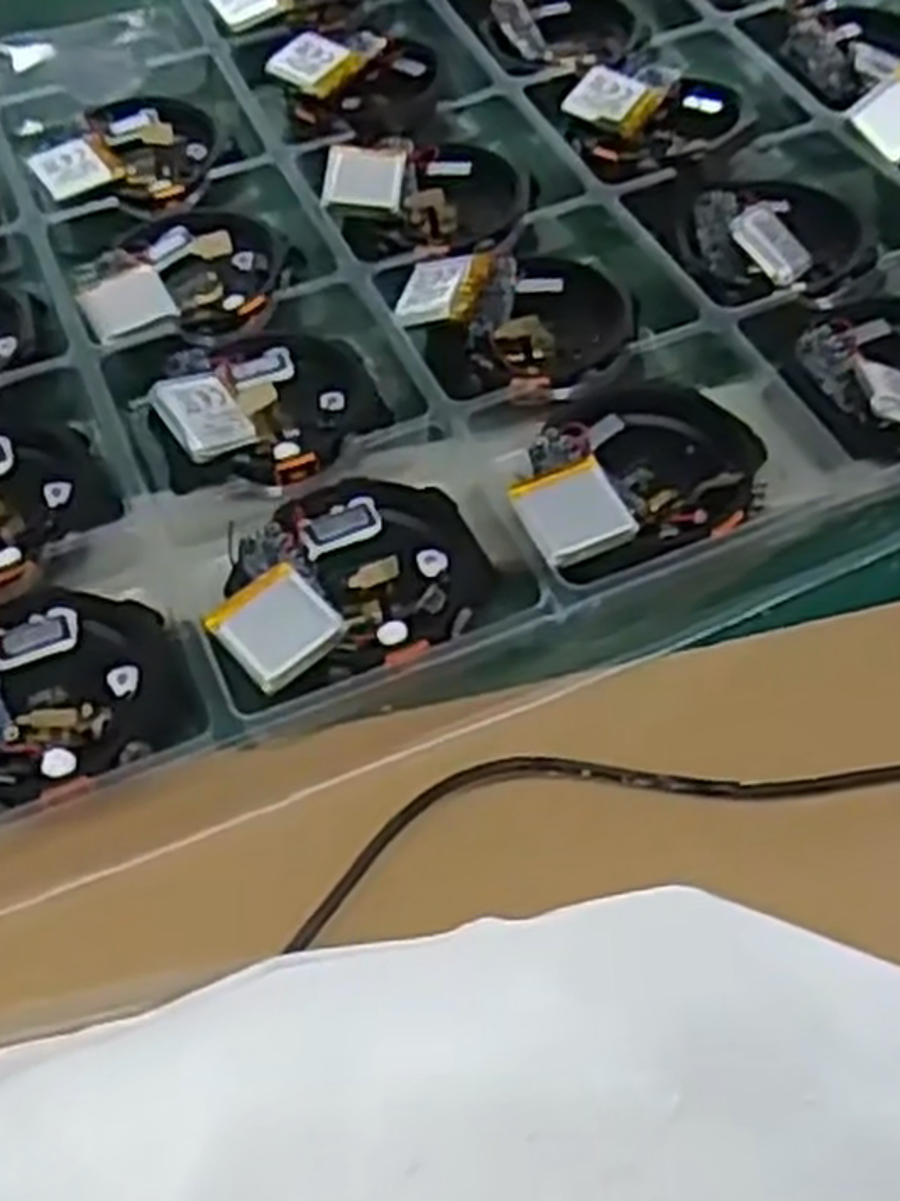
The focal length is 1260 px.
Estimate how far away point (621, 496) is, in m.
0.276
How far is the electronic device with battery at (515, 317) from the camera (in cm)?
31.1
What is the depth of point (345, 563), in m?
0.263
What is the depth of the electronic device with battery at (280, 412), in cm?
29.7
